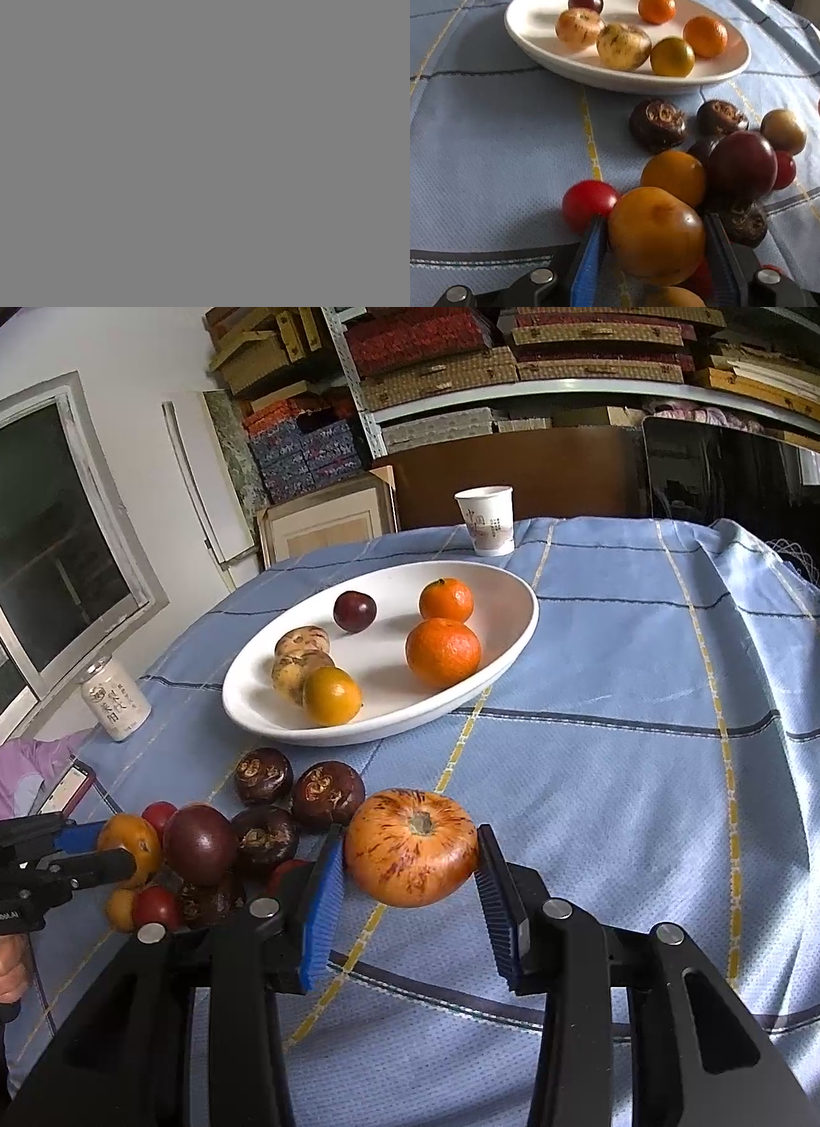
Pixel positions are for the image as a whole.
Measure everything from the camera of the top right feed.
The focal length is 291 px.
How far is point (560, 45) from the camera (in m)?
0.251
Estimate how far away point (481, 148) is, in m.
0.169
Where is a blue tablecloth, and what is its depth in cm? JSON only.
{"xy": [469, 132], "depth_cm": 17.5}
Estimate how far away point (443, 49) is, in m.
0.228
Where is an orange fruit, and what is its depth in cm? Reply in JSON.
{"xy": [657, 236], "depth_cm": 10.4}
